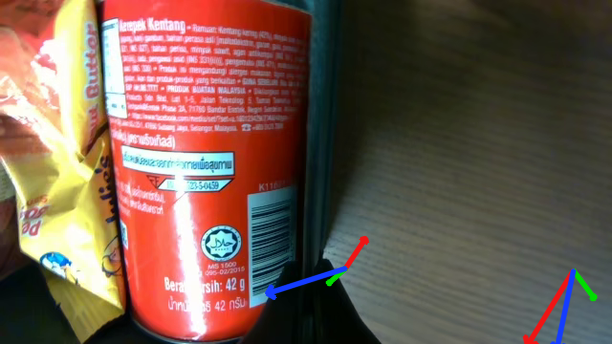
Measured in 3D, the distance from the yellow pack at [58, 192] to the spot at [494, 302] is 203 millimeters.
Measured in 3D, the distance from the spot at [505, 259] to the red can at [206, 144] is 151 millimeters.
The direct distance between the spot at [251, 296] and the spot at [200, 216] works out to 30 millimeters.
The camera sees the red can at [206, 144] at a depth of 88 millimeters.
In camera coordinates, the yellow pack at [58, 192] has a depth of 114 millimeters.
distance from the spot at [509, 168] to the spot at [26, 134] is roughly 198 millimeters
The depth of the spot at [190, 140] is 88 millimeters.
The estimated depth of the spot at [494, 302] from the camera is 157 millimeters.
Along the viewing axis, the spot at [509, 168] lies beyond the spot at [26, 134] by 29 millimeters.
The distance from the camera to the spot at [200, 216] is 91 millimeters.
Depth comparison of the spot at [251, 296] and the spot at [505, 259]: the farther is the spot at [505, 259].
